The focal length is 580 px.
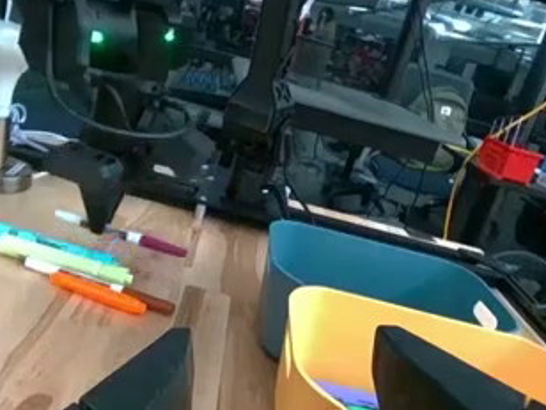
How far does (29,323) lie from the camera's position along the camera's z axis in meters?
0.404

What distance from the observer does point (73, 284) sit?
1.517ft

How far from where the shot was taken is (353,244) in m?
0.515

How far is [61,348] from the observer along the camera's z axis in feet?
1.270

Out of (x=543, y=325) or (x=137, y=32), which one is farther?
(x=543, y=325)

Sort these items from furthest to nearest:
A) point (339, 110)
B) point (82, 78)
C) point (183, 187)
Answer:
point (339, 110) > point (183, 187) > point (82, 78)

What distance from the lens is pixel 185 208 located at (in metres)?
0.754

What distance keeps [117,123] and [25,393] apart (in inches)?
9.16

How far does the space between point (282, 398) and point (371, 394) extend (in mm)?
113

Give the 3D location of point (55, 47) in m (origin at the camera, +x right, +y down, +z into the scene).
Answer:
(-0.157, -0.113, 0.413)

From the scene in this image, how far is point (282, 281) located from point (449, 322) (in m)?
0.123

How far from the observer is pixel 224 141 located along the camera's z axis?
74.9 cm

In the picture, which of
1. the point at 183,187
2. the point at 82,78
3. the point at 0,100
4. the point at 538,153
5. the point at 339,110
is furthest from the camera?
the point at 538,153

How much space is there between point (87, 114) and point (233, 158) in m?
0.337

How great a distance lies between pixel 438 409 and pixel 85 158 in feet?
1.322

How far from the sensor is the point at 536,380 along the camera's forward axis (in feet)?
1.354

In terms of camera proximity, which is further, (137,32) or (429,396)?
(137,32)

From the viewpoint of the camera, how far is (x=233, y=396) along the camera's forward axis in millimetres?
392

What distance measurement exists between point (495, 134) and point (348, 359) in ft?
7.203

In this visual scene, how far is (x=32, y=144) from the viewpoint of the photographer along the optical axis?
73.7 cm

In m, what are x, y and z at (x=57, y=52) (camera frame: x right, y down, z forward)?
(-0.156, -0.109, 0.412)

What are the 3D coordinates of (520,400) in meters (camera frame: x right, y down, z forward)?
(0.032, 0.025, 0.075)

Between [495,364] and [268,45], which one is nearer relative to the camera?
[495,364]
